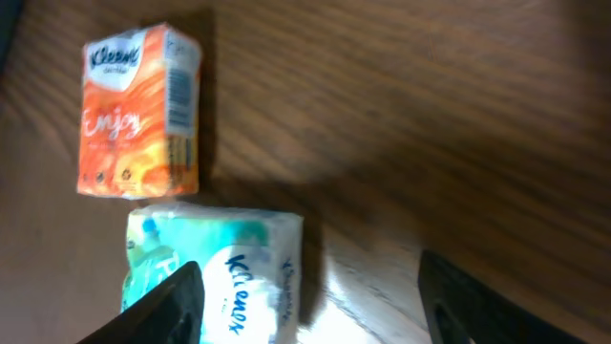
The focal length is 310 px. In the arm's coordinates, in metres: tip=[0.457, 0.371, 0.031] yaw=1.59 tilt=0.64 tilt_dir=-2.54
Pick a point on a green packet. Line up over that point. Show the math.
Green packet: at (241, 242)
Going straight down, the gripper lands at: (333, 264)
Error right in the picture ≈ -0.025 m
Error up in the picture ≈ 0.010 m
Picture right, in the arm's axes = (cos(yaw), sin(yaw)) = (cos(1.59), sin(1.59)) = (-0.019, 1.000)
Picture up, in the arm's axes = (-sin(yaw), cos(yaw)) = (-1.000, -0.019)
Move = error right * picture right + error up * picture up = -0.025 * (-0.019, 1.000) + 0.010 * (-1.000, -0.019) = (-0.010, -0.025) m
Target = tip + move = (0.457, 0.371) + (-0.010, -0.025) = (0.447, 0.346) m
Distance to move = sqrt((-0.010)^2 + (-0.025)^2) = 0.027 m
Lined up to begin with (within 0.02 m)? 0.027 >= 0.02, so no
